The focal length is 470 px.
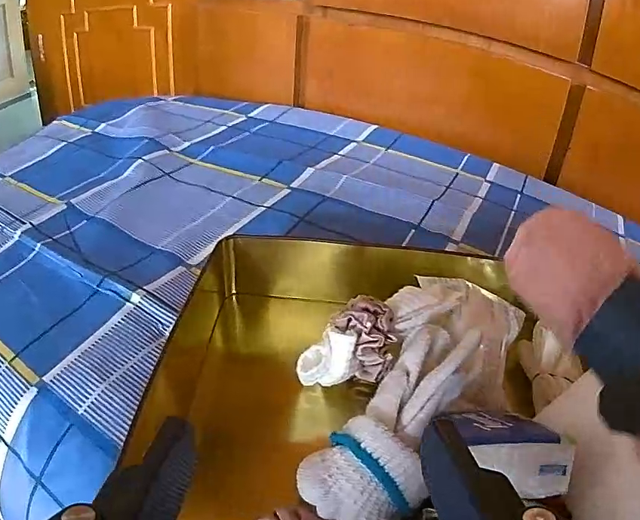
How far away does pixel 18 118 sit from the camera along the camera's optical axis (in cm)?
268.6

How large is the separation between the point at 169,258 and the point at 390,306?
0.191 meters

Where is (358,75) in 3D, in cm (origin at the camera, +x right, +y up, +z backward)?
(5.6, 26.4, -62.4)

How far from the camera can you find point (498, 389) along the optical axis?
0.239 m

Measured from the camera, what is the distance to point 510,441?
16.4cm

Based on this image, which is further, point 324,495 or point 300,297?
point 300,297

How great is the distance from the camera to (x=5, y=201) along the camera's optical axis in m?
0.435

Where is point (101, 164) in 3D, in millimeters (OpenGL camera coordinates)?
(-260, 120, -507)

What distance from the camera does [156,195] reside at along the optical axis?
446mm

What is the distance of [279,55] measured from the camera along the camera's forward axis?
668 millimetres

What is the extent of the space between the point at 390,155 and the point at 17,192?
44.5 centimetres

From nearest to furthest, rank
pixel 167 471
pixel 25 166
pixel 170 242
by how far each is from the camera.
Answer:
pixel 167 471, pixel 170 242, pixel 25 166

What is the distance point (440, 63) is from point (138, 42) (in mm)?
1068

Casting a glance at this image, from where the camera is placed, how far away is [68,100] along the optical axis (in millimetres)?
1538

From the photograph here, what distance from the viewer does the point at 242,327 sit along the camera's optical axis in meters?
0.306

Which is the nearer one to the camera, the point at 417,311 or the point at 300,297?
the point at 417,311

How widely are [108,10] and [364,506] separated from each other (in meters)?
1.549
